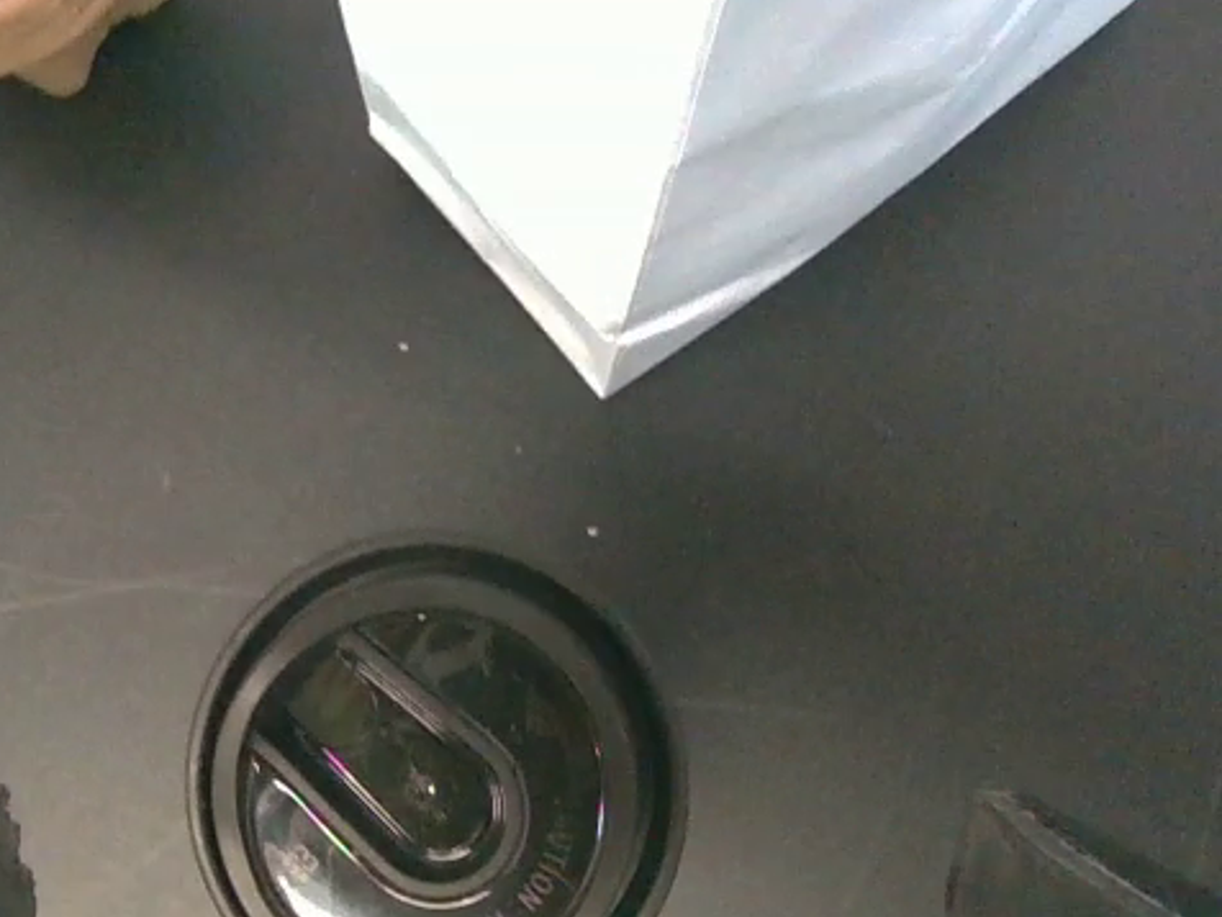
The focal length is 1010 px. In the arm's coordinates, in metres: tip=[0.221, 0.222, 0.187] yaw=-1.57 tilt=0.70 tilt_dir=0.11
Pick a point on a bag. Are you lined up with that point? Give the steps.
Bag: at (653, 91)
Where the gripper would land, going straight down: (526, 810)
Error right in the image ~ 0.022 m
Error up in the image ~ 0.101 m
Image right, in the arm's axes = (cos(yaw), sin(yaw)) = (cos(-1.57), sin(-1.57)) = (0.001, -1.000)
Image up, in the arm's axes = (-sin(yaw), cos(yaw)) = (1.000, 0.001)
Move = error right * image right + error up * image up = 0.022 * (0.001, -1.000) + 0.101 * (1.000, 0.001) = (0.101, -0.022) m
Target = tip + move = (0.221, 0.222) + (0.101, -0.022) = (0.322, 0.200) m
Distance to move = sqrt(0.101**2 + (-0.022)**2) = 0.103 m
Lined up (within 0.02 m)? 0.103 >= 0.02, so no
